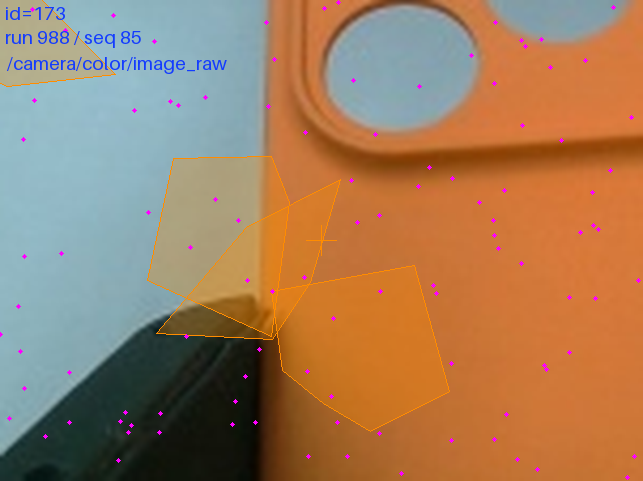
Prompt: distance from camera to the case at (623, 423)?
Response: approx. 0.079 m

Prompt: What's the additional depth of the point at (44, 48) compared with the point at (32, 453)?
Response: approx. 0.230 m

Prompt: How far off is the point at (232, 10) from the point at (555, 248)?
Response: approx. 0.215 m

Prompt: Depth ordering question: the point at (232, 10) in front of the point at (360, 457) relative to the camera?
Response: no

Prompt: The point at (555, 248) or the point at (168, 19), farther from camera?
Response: the point at (168, 19)

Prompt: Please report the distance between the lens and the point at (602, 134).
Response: approx. 0.088 m

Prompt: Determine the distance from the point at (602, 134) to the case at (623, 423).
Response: approx. 0.028 m

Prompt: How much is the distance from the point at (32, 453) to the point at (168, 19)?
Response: approx. 0.237 m

